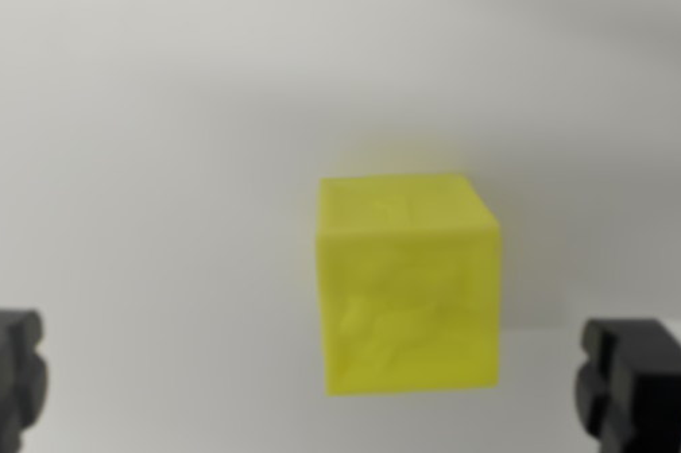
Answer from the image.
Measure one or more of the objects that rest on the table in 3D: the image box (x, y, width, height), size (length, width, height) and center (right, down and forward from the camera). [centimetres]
yellow cube: [317, 174, 183, 220]; [5.4, 5.2, 5.4]; [2.0, 1.4, 23.1] cm

